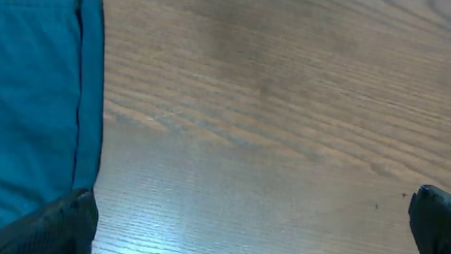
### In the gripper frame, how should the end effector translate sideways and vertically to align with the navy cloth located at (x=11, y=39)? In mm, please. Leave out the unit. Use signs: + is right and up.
-259, -40

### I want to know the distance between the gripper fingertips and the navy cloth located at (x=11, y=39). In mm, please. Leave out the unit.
376

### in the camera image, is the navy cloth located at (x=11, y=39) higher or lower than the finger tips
higher

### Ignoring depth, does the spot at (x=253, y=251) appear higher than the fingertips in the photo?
no

